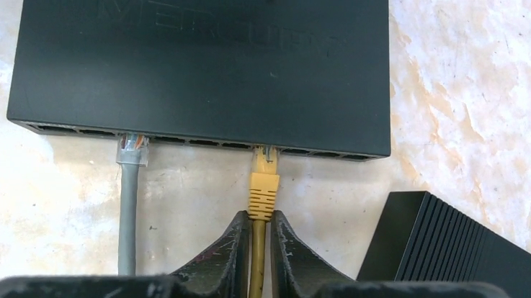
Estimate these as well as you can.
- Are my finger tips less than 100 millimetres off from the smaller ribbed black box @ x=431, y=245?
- yes
